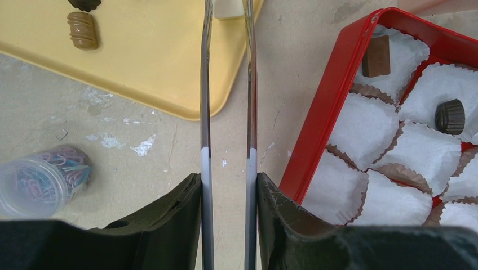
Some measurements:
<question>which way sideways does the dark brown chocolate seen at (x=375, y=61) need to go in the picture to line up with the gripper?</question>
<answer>Left.</answer>
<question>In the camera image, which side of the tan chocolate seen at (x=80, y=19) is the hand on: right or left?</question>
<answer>Right.</answer>
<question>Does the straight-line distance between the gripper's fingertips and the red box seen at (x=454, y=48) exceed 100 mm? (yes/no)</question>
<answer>Yes.</answer>
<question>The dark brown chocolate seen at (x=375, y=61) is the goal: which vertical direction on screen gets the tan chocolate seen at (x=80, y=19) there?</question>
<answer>Down.</answer>
